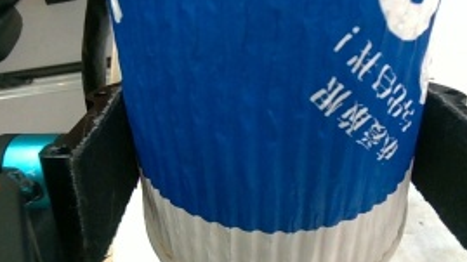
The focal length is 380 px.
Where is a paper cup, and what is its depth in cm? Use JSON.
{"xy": [273, 9], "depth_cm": 5.9}
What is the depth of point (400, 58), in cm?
6.8
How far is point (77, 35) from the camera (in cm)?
194.2
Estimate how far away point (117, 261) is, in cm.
22.0
